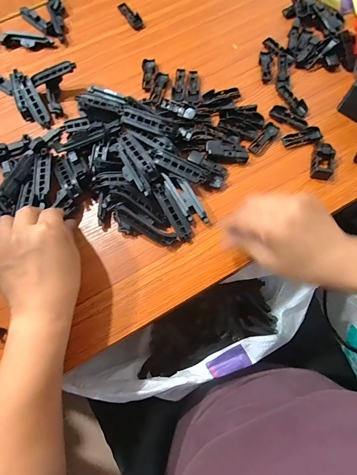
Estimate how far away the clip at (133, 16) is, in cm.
42.9
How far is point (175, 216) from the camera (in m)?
0.327
